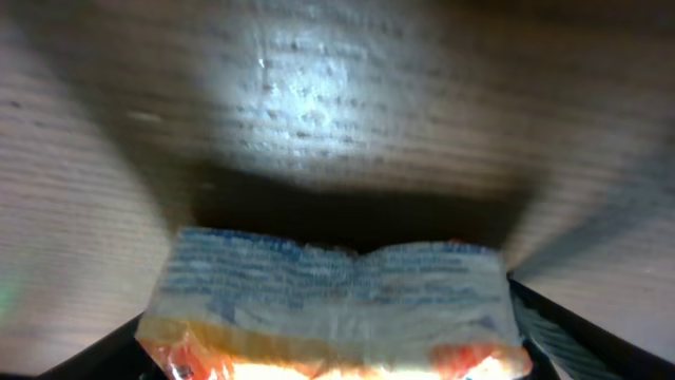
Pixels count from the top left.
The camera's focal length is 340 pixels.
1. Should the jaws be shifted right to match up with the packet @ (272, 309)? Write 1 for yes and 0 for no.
0
